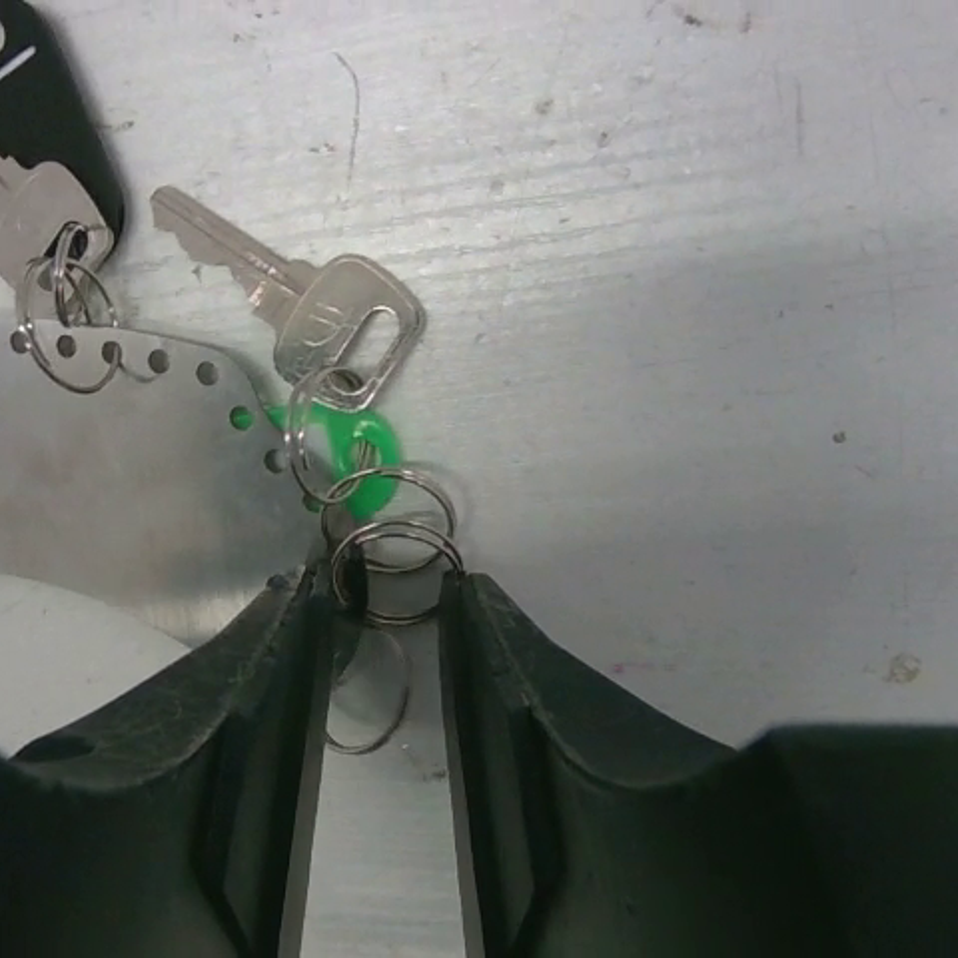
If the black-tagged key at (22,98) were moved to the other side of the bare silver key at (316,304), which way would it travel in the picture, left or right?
right
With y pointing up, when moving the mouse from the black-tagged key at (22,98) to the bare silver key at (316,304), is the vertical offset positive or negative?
negative
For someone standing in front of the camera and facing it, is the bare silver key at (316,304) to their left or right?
right
